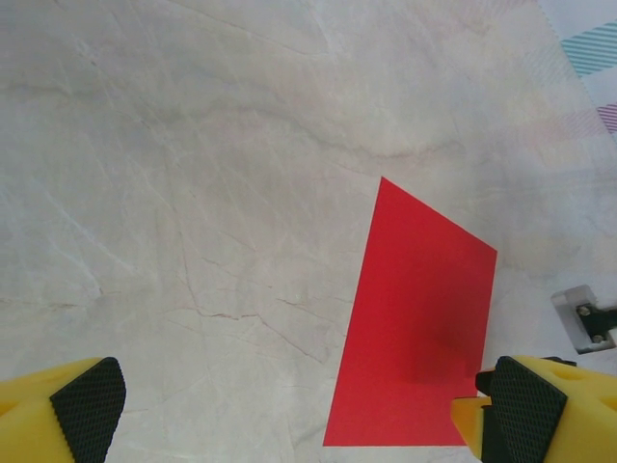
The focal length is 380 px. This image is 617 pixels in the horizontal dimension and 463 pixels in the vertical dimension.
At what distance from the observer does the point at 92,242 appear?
0.542 feet

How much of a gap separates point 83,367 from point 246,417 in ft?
0.485

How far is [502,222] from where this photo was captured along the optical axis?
15.81 inches

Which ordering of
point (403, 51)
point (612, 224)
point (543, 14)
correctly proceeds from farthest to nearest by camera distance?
point (612, 224) > point (543, 14) > point (403, 51)

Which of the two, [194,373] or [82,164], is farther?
[194,373]

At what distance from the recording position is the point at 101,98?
0.169m

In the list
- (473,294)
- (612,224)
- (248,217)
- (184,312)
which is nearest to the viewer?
(184,312)

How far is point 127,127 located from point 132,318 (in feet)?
0.291

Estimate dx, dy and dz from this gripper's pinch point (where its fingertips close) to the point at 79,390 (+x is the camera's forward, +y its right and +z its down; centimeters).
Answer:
(-1.6, -4.6, -0.3)

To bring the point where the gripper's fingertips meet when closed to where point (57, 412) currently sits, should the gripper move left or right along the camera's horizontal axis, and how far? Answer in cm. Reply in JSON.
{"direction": "left", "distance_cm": 4.7}

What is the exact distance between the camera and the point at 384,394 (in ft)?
0.917

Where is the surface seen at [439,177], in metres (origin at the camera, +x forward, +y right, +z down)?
(0.330, 0.119, -0.049)

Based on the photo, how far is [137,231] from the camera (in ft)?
0.581

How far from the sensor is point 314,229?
24.3 cm

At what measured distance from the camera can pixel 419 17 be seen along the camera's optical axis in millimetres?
319

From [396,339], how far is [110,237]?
21.4 cm

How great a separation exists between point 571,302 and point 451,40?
0.248 meters

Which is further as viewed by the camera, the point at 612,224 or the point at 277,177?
the point at 612,224

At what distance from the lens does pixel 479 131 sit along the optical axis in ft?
1.231

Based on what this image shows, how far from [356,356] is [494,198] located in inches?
9.41

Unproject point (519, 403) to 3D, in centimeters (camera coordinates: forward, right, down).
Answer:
(8.2, 4.7, 3.7)

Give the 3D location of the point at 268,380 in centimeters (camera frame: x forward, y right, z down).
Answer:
(21.8, -2.0, 8.5)

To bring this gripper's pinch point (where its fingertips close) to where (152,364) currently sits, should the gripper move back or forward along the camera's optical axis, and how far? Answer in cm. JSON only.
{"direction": "forward", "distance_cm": 8.7}

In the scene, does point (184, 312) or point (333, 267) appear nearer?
point (184, 312)

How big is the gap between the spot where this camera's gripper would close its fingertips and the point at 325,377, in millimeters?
163

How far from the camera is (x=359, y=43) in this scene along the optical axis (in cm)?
27.1

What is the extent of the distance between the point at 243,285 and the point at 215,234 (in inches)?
1.29
